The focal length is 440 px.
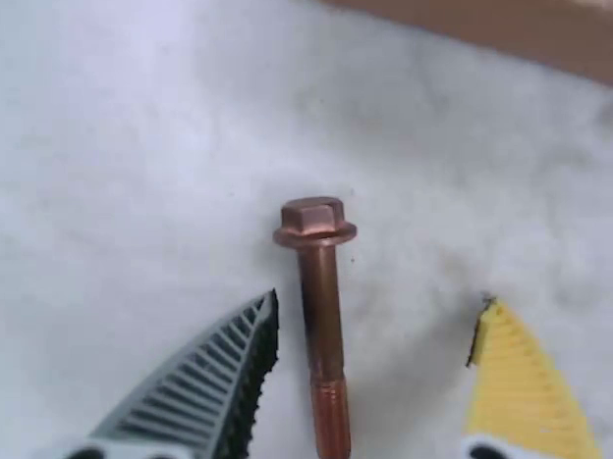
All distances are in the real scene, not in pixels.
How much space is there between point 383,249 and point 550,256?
0.186ft

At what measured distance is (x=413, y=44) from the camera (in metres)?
0.13

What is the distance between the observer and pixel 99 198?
127mm

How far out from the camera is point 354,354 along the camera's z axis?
0.14m

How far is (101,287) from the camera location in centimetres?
12.9

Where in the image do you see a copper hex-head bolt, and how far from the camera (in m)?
[320, 327], 0.127 m

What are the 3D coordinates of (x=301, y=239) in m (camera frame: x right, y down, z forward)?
(-0.001, 0.003, 0.121)

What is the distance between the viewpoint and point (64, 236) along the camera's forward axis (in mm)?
127

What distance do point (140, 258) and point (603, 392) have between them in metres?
0.16

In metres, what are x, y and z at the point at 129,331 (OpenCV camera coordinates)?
(-0.053, 0.030, 0.132)

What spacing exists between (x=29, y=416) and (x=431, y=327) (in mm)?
127

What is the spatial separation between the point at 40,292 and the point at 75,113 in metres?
0.05

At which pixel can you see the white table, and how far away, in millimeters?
(136,139), 126 millimeters

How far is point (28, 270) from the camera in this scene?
0.13 metres

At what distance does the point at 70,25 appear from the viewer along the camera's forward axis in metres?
0.12

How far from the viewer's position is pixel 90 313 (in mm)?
130
